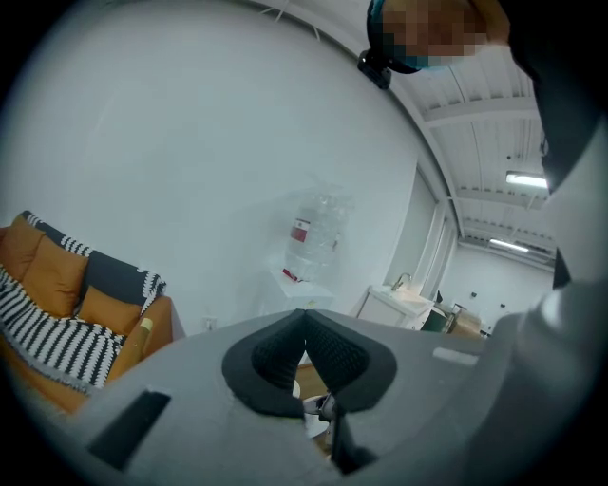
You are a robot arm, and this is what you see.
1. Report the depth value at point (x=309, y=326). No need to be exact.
around 4 inches
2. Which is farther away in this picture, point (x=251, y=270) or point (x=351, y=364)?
point (x=251, y=270)
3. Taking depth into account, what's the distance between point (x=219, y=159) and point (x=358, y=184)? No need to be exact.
around 36 inches
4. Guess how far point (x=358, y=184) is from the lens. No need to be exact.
around 40 inches
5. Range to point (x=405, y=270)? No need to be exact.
around 82 inches
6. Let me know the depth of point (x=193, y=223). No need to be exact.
around 24 inches
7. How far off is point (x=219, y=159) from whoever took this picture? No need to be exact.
around 24 inches
